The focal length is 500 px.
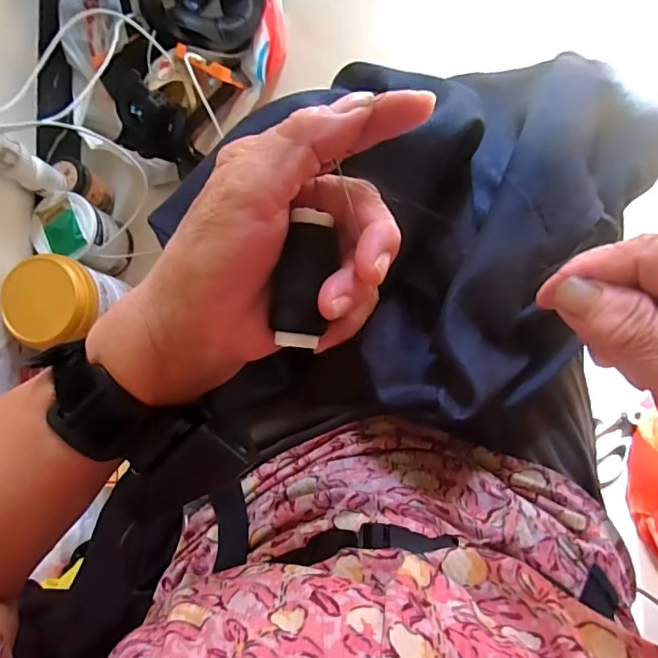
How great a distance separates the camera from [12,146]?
2.062 ft

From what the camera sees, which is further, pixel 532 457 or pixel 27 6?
pixel 27 6

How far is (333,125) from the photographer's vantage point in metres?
0.183

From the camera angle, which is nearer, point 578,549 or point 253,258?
point 253,258

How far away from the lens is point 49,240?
69.9cm

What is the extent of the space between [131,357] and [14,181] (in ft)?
2.053

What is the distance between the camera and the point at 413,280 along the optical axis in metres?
0.328

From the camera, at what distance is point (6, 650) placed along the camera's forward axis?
203mm

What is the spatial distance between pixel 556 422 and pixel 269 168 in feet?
0.889

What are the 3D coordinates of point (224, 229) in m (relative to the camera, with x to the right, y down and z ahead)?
(-0.039, -0.035, 0.184)

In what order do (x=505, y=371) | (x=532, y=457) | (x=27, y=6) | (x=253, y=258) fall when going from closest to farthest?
(x=253, y=258) < (x=505, y=371) < (x=532, y=457) < (x=27, y=6)

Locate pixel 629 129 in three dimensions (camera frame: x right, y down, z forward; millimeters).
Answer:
(181, -118, 328)

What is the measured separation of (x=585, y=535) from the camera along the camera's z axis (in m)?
0.323

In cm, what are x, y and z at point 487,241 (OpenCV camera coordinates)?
(8.8, -4.7, 29.1)

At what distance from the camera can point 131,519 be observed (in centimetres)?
60.6

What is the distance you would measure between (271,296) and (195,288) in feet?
0.106

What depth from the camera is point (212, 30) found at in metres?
0.701

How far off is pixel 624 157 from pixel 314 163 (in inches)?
9.40

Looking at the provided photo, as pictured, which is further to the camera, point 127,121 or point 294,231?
point 127,121

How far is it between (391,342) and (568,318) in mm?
142

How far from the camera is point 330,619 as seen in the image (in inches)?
8.08

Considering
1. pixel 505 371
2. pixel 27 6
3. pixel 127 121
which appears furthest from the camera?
pixel 27 6

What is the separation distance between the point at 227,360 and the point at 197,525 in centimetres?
19.6
